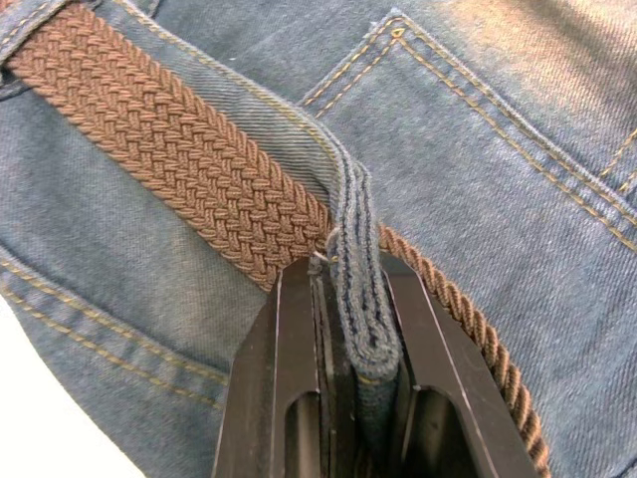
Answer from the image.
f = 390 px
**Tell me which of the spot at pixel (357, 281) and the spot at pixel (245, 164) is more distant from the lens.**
The spot at pixel (245, 164).

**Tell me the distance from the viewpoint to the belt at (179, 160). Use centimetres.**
Approx. 10.5 cm.

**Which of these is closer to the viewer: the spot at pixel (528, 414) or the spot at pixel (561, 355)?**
The spot at pixel (528, 414).

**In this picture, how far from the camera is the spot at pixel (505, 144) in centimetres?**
Approx. 12.2 cm.

